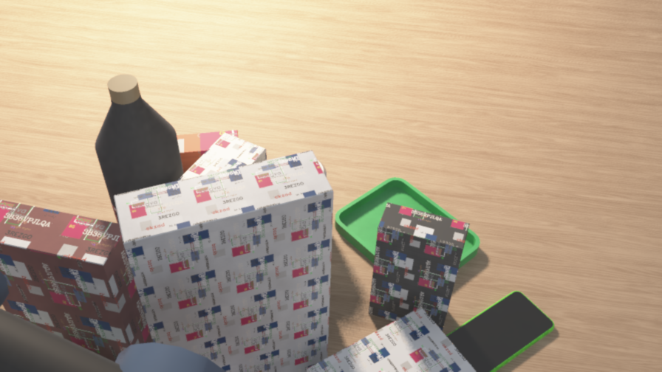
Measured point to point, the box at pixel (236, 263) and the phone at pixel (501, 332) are 39.2 centimetres apart.
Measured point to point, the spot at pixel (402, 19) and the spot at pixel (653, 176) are 56.9 centimetres apart.
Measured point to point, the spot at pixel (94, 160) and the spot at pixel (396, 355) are 58.3 centimetres apart.
